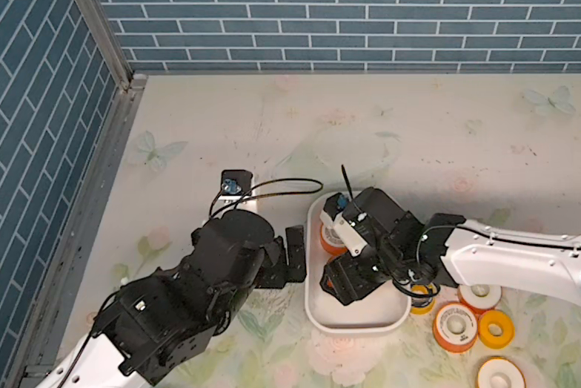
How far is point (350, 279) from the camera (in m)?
0.775
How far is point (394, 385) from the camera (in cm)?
82.2
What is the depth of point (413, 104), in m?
1.179
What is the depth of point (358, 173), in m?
1.060
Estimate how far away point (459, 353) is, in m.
0.852
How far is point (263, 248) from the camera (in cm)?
54.6
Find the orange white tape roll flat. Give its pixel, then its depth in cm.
(455, 326), 87.1 cm
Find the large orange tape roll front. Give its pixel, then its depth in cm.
(501, 386), 82.0 cm
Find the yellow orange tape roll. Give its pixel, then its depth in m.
(496, 331), 0.871 m
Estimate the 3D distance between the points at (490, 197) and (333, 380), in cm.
43.2
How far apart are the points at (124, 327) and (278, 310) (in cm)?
43.2
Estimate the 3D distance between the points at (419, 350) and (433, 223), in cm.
29.4
